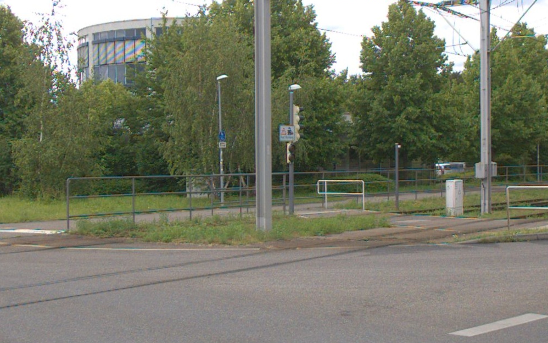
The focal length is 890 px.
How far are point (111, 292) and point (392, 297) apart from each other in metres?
3.70

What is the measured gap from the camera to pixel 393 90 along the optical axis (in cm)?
5101

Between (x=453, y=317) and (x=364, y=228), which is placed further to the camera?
(x=364, y=228)

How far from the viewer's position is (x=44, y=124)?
116 feet

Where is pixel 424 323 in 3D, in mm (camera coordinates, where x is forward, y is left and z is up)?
(8861, -1501, -1444)

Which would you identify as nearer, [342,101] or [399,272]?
[399,272]

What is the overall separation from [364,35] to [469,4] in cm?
2292

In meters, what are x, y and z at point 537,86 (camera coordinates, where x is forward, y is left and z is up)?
(57.87, -17.21, 5.26)

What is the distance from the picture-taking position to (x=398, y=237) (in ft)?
65.7

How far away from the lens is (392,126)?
50.8m

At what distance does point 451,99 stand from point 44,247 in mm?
35872

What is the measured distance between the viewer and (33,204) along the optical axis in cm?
3219

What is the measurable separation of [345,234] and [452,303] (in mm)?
10671

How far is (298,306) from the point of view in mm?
9942

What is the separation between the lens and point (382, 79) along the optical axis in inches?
2119

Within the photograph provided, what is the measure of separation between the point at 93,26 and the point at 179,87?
119 ft

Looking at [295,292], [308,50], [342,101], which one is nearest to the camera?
[295,292]

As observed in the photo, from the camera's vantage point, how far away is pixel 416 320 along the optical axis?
911 cm

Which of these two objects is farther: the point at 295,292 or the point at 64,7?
the point at 64,7

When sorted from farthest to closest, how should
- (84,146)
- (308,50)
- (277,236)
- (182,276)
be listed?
(308,50), (84,146), (277,236), (182,276)

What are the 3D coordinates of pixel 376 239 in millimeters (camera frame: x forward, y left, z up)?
(19208, -2233, -1409)

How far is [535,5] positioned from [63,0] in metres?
18.2

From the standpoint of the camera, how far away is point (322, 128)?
48.6 metres
